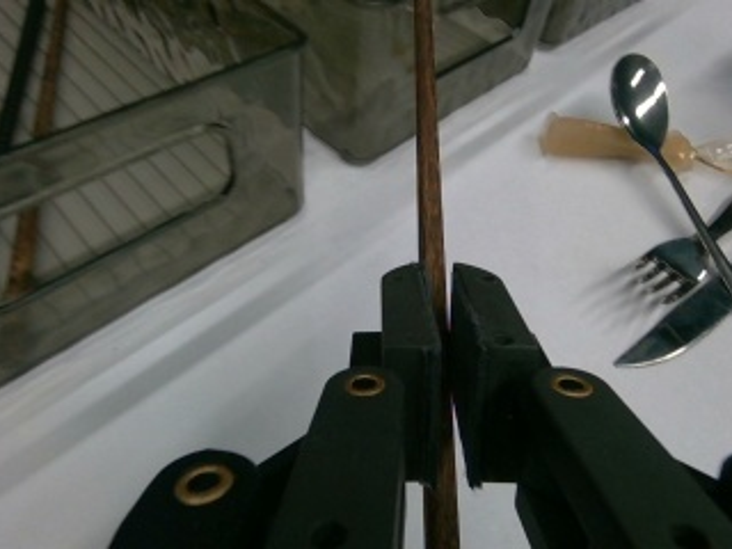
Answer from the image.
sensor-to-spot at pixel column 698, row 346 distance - 0.194m
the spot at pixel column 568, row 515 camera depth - 0.062m
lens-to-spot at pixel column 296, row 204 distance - 0.212m
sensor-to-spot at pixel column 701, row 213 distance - 0.238m
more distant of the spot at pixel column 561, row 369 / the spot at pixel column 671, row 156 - the spot at pixel column 671, row 156
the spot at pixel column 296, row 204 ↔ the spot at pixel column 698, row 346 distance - 0.176m
